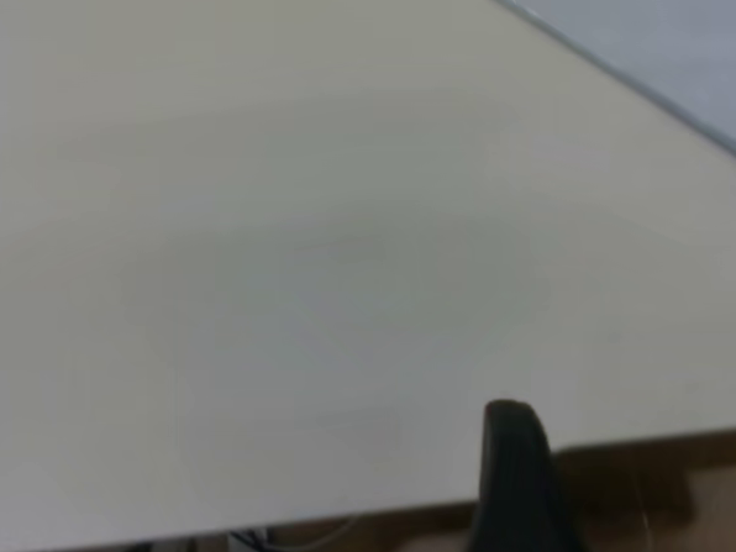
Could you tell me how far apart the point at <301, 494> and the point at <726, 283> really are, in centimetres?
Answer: 31.0
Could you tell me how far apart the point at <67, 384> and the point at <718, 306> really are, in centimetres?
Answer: 42.6
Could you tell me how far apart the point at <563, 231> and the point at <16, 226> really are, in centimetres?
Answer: 37.7
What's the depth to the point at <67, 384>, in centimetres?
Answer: 49.2
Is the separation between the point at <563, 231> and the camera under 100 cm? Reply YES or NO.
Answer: YES
